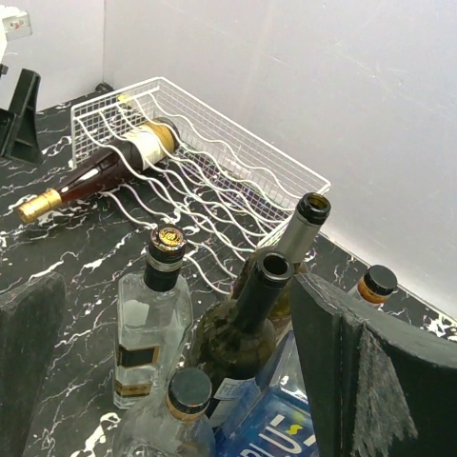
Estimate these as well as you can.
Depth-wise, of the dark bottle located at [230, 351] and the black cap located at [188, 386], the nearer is the black cap.
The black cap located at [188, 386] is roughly 1 inch across.
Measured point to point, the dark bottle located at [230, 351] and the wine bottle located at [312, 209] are 6 inches apart.
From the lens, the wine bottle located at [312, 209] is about 14 inches away.
